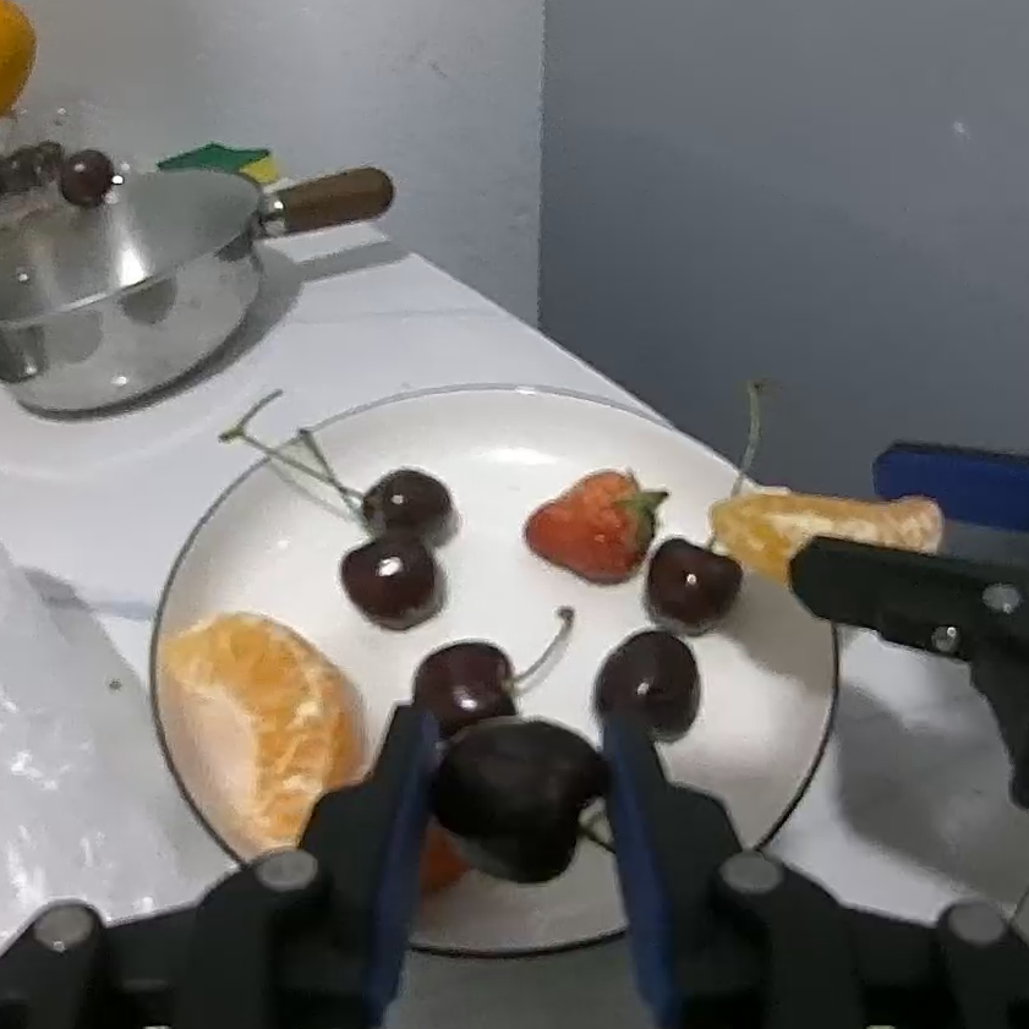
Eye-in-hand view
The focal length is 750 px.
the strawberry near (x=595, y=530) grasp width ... 3.2 cm
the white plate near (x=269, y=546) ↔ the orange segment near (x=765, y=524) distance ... 15.0 cm
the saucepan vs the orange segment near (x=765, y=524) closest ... The orange segment
